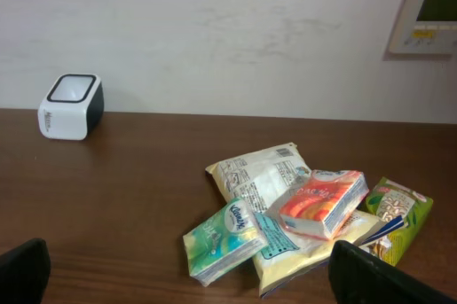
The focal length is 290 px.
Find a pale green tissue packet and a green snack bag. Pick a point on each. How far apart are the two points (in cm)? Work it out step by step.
Pale green tissue packet: pixel (224, 241), depth ≈ 24.9 cm
Green snack bag: pixel (392, 201), depth ≈ 29.9 cm
Offset in the image plane ≈ 18.4 cm
Depth offset = 29.9 - 24.9 = 5.0 cm
Distance = √(offset in the image plane² + depth offset²) = √(18.4² + 5.0²) = 19.1 cm
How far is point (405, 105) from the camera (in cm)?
59.1
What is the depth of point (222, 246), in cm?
24.7
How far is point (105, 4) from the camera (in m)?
0.538
